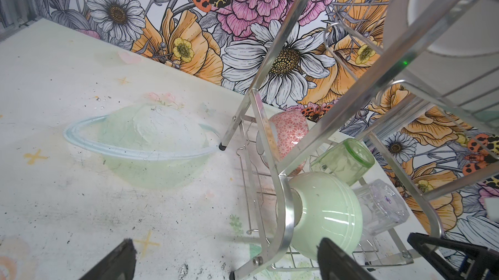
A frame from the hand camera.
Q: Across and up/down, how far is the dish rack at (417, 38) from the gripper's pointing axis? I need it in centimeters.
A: To center the dish rack at (417, 38) on the tool axis, the gripper moves 12.3 cm to the right and 9.1 cm up.
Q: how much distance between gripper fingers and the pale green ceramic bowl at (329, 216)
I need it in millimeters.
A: 175 mm from the fingertips.
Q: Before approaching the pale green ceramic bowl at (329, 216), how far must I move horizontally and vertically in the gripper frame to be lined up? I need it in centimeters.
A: Move 12.1 cm to the right and 8.1 cm down.
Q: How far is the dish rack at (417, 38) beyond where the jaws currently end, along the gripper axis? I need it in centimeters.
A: About 7.2 cm.
